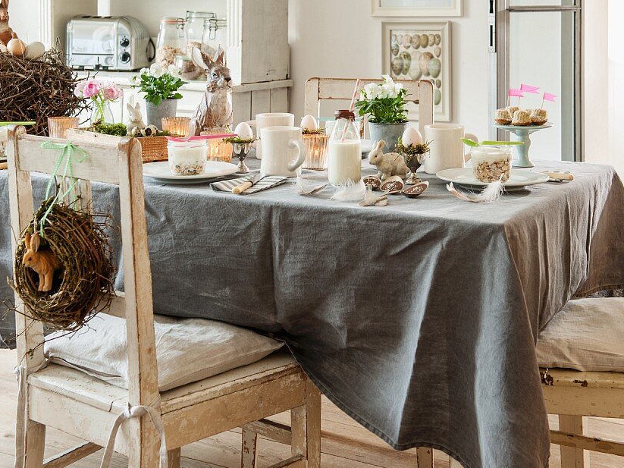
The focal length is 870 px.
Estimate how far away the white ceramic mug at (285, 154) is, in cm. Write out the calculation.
Endpoints: (282, 126), (282, 176)
Real span ≈ 10.7 cm
Span in the image = 176 - 126 = 50 px
Distance from the camera = focal length × real span / span in the image = 870 × 10.7 / 50 = 186.2 cm
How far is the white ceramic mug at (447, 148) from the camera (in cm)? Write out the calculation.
Endpoints: (425, 140), (477, 140)
Real span ≈ 11.2 cm
Span in the image = 477 - 425 = 52 px
Distance from the camera = focal length × real span / span in the image = 870 × 11.2 / 52 = 187.4 cm
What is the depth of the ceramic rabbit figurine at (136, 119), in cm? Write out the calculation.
Endpoints: (130, 103), (134, 136)
Real span ≈ 7.6 cm
Span in the image = √((134 - 130)² + (136 - 103)²) = 33 px
Distance from the camera = focal length × real span / span in the image = 870 × 7.6 / 33 = 200.4 cm
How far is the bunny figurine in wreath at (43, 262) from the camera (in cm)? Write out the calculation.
Endpoints: (24, 236), (52, 285)
Real span ≈ 9.4 cm
Span in the image = √((52 - 24)² + (285 - 236)²) = 56 px
Distance from the camera = focal length × real span / span in the image = 870 × 9.4 / 56 = 146.0 cm
